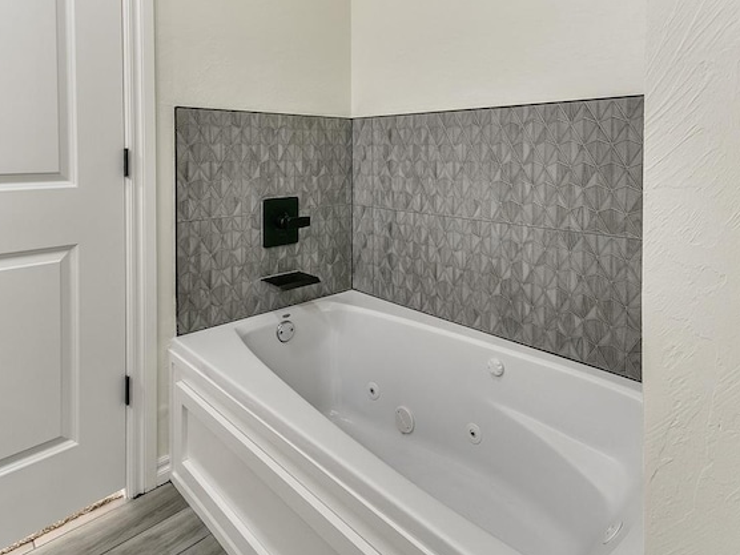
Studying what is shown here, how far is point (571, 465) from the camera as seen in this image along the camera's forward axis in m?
1.51

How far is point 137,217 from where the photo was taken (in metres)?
1.78

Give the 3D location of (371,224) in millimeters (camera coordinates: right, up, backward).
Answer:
(10, 235, -2352)

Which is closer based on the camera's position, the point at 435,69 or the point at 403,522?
the point at 403,522

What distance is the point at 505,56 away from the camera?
1759 mm

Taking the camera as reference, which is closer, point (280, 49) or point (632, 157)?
point (632, 157)

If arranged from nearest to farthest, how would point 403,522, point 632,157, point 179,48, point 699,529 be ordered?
point 699,529 → point 403,522 → point 632,157 → point 179,48

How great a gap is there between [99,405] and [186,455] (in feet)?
1.11

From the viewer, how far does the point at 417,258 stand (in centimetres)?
218

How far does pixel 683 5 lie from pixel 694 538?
44cm

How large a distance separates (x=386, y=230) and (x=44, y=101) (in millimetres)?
1279

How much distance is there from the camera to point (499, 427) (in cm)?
171

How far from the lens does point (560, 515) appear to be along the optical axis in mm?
1487

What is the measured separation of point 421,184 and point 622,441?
3.80 feet

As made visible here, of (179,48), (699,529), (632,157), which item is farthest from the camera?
(179,48)

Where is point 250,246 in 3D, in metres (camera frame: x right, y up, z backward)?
(-0.46, 0.12, -2.09)

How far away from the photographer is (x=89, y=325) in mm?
1726

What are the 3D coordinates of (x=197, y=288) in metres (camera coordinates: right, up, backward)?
(-0.63, -0.04, -1.97)

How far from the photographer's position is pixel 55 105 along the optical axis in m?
1.57

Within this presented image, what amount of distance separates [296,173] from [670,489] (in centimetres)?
191

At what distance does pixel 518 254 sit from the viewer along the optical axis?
1.81 m

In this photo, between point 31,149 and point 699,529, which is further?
point 31,149

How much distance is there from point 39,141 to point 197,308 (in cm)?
73
